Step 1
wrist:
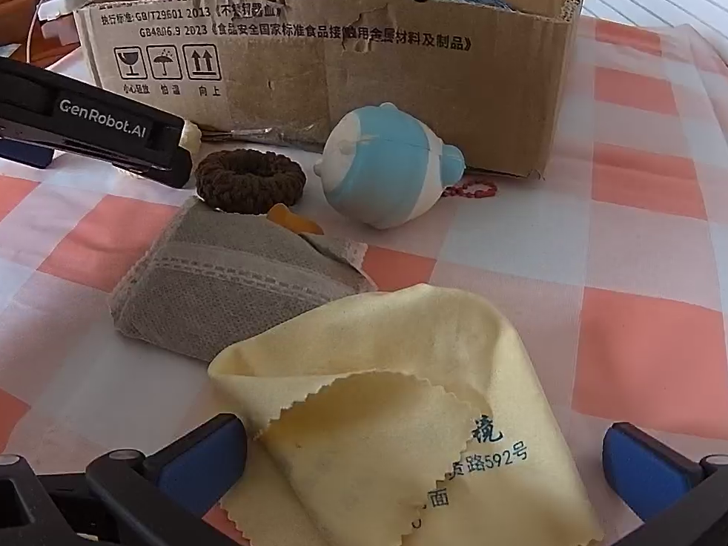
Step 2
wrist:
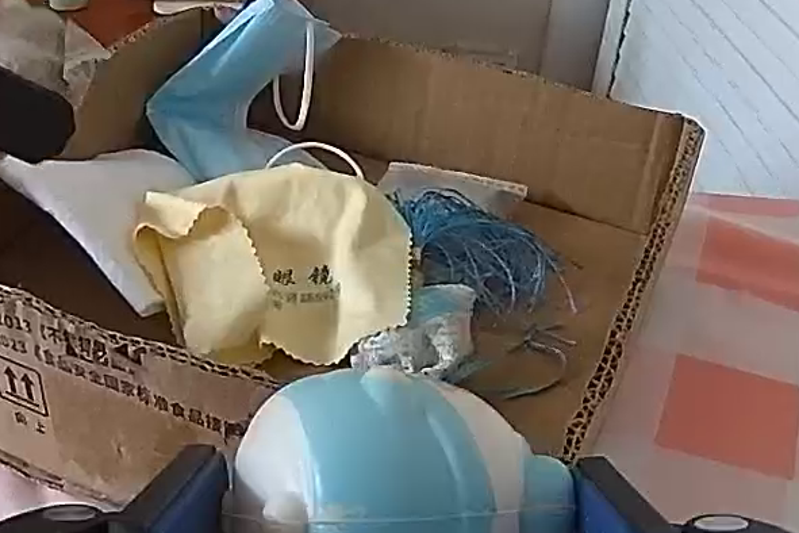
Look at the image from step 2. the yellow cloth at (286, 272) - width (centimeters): 9.6
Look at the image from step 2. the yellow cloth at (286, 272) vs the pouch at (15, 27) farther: yellow cloth
